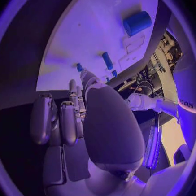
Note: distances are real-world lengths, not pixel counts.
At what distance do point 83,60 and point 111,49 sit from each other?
0.086 meters

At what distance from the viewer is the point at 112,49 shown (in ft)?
0.498

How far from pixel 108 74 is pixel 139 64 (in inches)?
12.60

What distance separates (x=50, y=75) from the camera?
0.114 metres

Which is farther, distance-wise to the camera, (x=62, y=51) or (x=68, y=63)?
(x=68, y=63)

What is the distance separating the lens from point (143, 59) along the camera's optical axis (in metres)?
0.324

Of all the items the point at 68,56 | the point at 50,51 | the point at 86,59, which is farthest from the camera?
the point at 86,59

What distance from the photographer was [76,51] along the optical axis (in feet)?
0.349

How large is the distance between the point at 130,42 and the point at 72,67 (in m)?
0.167

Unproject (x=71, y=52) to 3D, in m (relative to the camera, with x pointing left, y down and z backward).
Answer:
(0.053, -0.074, -0.100)

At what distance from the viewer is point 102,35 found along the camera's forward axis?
0.332 ft

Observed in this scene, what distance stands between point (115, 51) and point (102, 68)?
0.247 feet

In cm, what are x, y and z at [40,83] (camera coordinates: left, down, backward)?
(14.9, -3.3, -11.1)

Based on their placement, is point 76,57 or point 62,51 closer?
point 62,51

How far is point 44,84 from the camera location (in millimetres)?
123

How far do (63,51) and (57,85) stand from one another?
0.116 m

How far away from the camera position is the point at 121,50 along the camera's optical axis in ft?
0.559

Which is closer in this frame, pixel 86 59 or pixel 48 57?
pixel 48 57

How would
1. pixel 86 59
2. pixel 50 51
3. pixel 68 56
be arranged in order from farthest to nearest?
pixel 86 59
pixel 68 56
pixel 50 51

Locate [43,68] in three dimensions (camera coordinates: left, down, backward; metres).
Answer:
(0.113, -0.051, -0.087)

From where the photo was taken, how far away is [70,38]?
77 mm

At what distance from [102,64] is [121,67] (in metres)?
0.144

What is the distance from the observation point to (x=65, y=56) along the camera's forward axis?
0.101m
